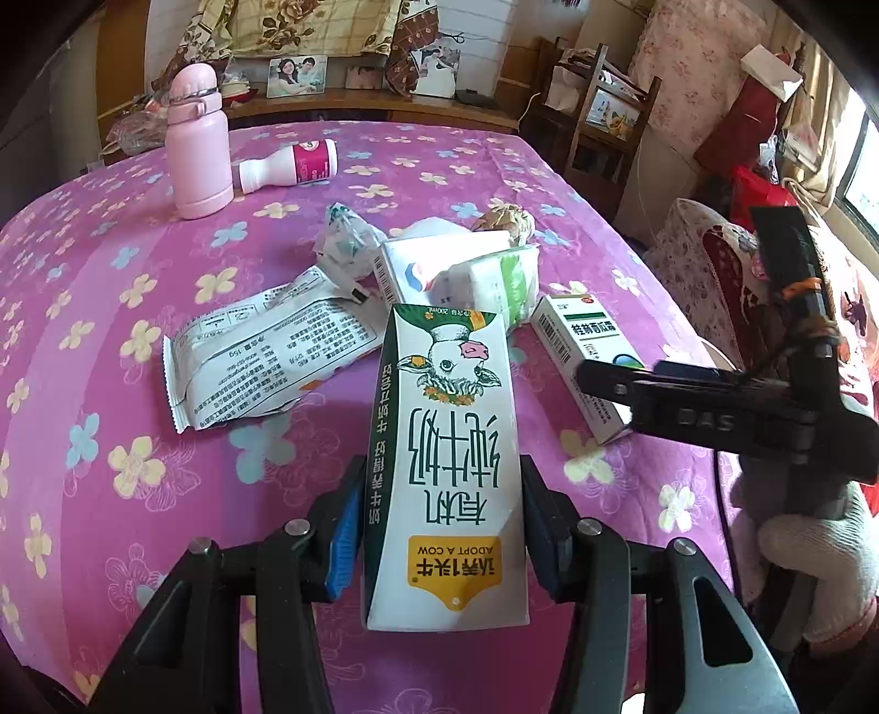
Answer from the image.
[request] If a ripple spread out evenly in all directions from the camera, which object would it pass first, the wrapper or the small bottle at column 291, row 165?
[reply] the wrapper
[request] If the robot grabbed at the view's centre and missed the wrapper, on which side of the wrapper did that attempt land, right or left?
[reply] right
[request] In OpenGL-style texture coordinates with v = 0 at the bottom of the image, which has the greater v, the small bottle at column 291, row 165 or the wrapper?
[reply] the small bottle
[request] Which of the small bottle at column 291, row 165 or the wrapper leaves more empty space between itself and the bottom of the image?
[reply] the small bottle
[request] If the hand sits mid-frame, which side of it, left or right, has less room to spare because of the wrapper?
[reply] left
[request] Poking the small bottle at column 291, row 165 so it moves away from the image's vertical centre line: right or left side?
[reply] right
